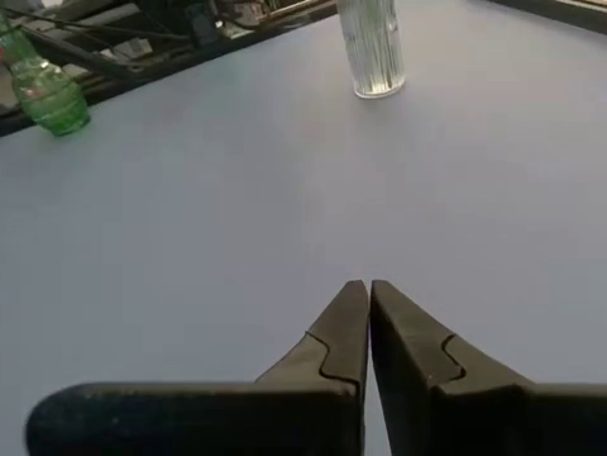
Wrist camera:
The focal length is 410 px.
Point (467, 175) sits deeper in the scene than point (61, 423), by 22.9 centimetres.
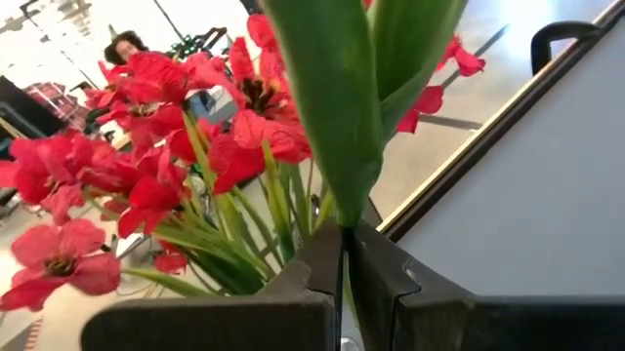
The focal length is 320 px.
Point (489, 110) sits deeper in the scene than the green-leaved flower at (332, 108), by 168.8 centimetres.
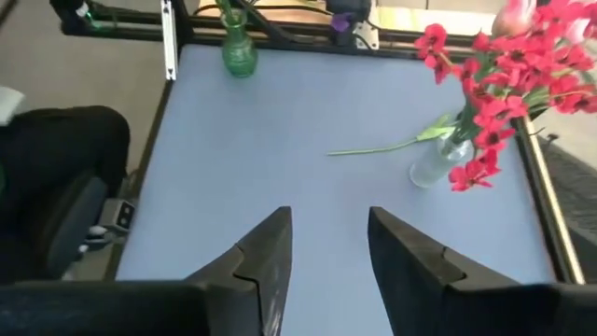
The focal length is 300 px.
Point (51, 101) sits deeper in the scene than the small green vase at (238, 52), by 104.3 centimetres.
